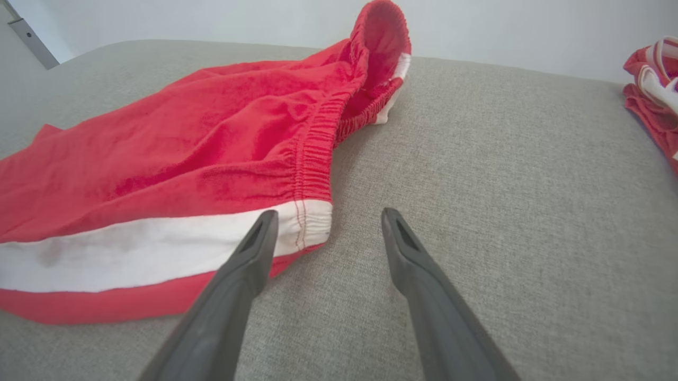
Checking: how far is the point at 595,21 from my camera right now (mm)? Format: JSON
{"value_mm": 350}

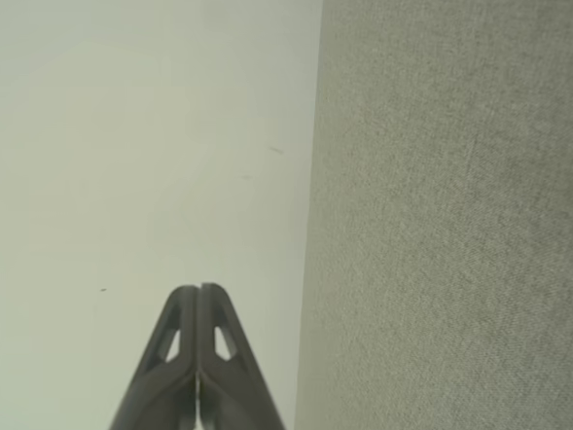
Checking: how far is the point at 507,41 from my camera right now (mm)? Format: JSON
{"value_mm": 206}

